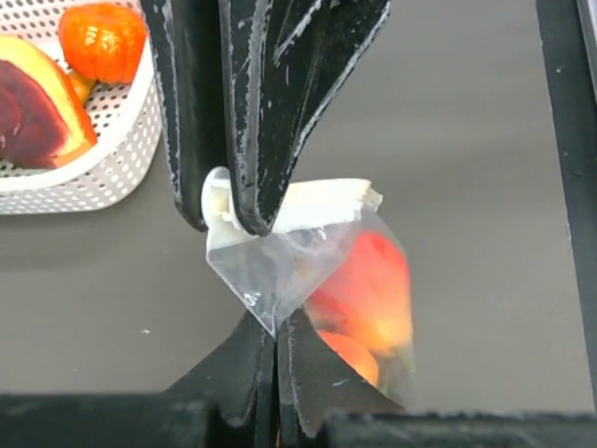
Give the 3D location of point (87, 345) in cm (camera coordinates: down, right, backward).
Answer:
(9.2, -16.0, -38.6)

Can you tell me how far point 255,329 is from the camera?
0.118 meters

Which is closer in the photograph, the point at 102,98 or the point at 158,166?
the point at 158,166

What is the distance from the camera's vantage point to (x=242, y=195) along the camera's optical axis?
11.2 cm

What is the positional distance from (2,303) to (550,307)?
41.4 centimetres

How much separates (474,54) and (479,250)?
0.596 feet

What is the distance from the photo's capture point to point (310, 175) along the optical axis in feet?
1.393

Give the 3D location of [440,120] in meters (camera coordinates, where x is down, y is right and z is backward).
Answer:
(-0.083, 0.114, -0.429)

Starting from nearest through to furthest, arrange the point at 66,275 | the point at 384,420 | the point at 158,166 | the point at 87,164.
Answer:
1. the point at 384,420
2. the point at 87,164
3. the point at 66,275
4. the point at 158,166

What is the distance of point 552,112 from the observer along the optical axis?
1.372 ft

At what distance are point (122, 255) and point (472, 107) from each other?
0.306 meters

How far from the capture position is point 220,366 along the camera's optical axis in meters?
0.094

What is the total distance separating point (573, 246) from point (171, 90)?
34.5 centimetres

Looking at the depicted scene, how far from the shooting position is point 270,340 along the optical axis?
0.363ft

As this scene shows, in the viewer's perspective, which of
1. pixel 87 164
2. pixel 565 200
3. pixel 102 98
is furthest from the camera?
pixel 102 98

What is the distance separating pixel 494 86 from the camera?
17.15 inches

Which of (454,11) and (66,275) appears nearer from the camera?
(66,275)

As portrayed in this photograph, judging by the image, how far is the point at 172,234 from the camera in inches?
16.51

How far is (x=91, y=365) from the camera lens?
1.242 feet

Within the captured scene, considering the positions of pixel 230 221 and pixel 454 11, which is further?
pixel 454 11

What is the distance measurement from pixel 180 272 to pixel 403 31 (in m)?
0.290

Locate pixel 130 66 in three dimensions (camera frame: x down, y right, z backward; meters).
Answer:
(-0.139, -0.148, -0.458)

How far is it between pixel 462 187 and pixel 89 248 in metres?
0.301
